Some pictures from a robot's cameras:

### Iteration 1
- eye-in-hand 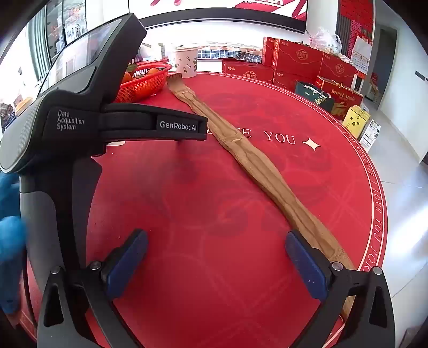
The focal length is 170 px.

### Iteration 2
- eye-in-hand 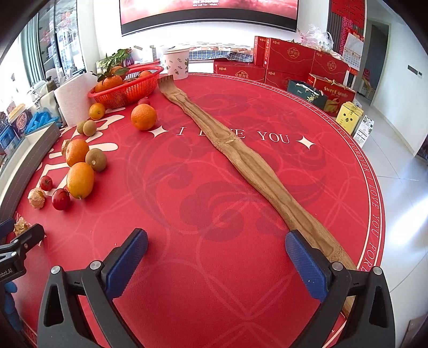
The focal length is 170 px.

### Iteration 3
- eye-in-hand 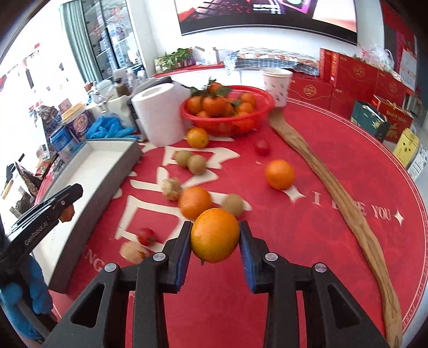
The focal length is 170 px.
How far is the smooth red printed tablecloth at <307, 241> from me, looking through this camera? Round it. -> 6 inches
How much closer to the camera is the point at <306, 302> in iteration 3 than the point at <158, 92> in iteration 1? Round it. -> 10 inches
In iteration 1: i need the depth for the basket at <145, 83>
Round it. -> 10 inches
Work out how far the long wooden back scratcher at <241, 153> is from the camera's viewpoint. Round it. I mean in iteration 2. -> 6 inches
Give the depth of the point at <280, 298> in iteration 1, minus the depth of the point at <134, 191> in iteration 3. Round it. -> -5 inches
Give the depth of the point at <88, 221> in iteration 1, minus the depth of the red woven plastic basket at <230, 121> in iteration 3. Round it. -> -4 inches
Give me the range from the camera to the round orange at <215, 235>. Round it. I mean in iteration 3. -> 4 inches
